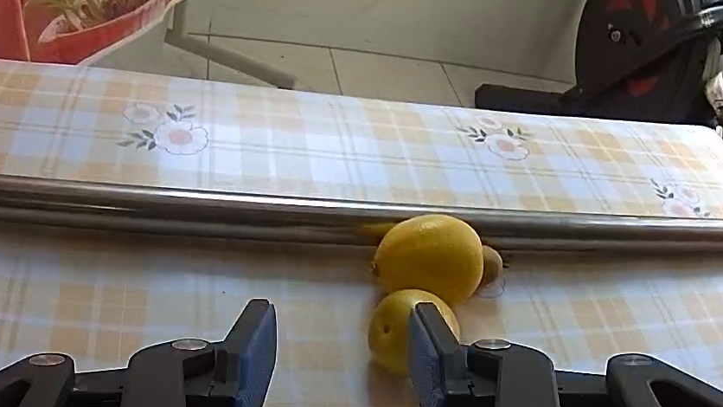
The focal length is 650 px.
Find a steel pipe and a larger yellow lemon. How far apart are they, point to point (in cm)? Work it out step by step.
Steel pipe: pixel (175, 212), depth ~ 35.9 cm
Larger yellow lemon: pixel (429, 251), depth ~ 34.6 cm
Gap in the image plane ~ 14.3 cm
Depth gap = 35.9 - 34.6 = 1.3 cm
Straight-line distance = sqrt(gap in the image plane**2 + depth gap**2) = sqrt(14.3**2 + 1.3**2) = 14.4 cm
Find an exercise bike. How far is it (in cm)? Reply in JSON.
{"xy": [664, 36], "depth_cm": 117.5}
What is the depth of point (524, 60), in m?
1.688
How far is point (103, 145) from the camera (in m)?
0.421
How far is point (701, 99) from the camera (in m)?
1.103
